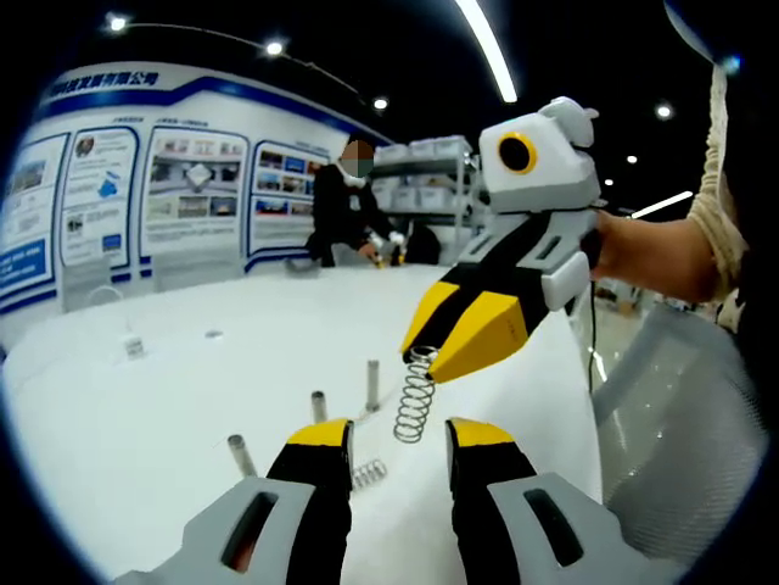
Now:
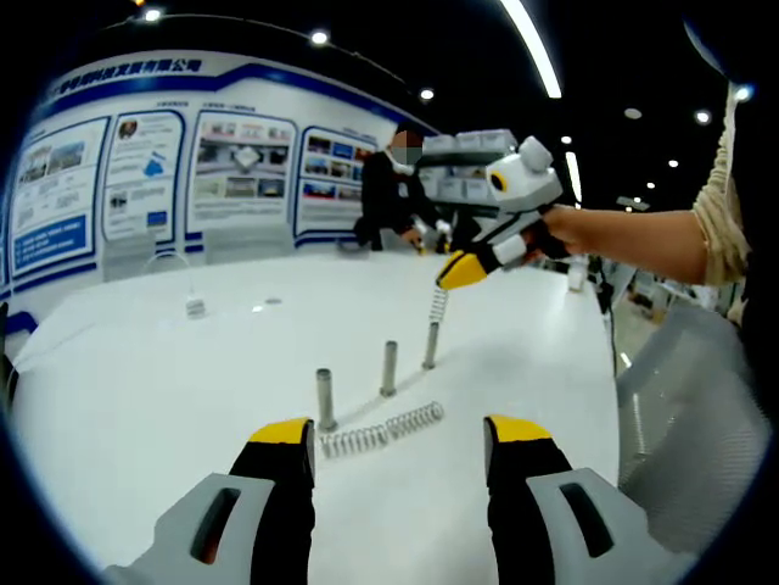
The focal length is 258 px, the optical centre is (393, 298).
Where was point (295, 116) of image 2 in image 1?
[247, 130]
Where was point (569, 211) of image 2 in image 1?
moved
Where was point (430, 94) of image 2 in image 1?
[384, 103]
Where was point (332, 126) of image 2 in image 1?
[284, 139]
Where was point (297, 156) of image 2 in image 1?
[249, 172]
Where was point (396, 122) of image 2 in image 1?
[348, 133]
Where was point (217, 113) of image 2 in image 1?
[170, 129]
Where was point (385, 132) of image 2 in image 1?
[337, 144]
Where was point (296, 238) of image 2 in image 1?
[249, 257]
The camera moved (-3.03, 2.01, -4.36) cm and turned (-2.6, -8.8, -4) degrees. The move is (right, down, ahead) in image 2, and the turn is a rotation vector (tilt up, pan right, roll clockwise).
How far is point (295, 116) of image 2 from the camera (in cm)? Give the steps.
In image 1: (247, 130)
Lens distortion: too large to triangulate
Estimated depth ≈ 183.5 cm
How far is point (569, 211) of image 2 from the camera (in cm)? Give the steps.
In image 1: it moved, so can't triangulate
Estimated depth ≈ 22.9 cm
